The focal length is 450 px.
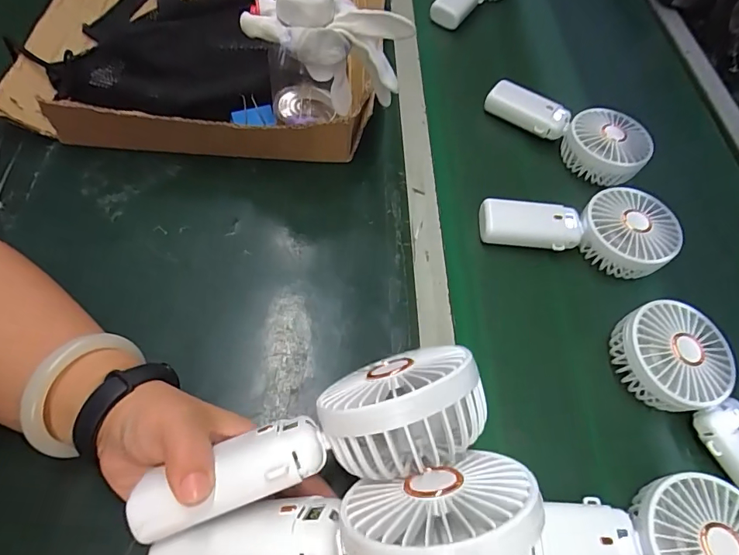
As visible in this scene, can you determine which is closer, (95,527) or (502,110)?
(95,527)

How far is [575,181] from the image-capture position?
516 mm

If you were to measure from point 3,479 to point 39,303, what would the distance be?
0.114m

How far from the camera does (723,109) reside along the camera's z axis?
617mm

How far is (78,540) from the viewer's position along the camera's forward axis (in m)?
0.279

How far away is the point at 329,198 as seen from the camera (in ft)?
1.420

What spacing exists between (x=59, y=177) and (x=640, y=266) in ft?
1.743

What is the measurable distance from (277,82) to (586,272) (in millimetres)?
352

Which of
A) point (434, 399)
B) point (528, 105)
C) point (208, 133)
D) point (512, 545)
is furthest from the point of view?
point (528, 105)

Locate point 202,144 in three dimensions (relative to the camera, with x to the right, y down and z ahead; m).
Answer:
(-0.153, -0.122, 0.410)

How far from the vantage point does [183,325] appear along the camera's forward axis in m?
0.346

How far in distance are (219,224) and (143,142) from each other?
0.105 metres

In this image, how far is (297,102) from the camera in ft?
1.386

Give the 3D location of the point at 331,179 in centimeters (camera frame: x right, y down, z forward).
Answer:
(-3.8, -9.8, 44.7)

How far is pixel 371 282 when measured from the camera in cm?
38.8

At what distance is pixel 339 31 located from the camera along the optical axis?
1.115 feet

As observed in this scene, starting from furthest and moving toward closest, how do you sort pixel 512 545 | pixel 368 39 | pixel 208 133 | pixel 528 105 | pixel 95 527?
1. pixel 528 105
2. pixel 208 133
3. pixel 368 39
4. pixel 95 527
5. pixel 512 545

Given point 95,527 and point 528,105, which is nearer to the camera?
point 95,527

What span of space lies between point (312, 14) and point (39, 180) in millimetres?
276

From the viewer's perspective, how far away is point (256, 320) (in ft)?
1.188

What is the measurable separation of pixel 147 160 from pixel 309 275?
0.634 feet

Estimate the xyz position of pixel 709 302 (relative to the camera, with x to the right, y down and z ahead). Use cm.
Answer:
(35.1, 2.5, 46.9)

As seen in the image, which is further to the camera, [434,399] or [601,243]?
[601,243]
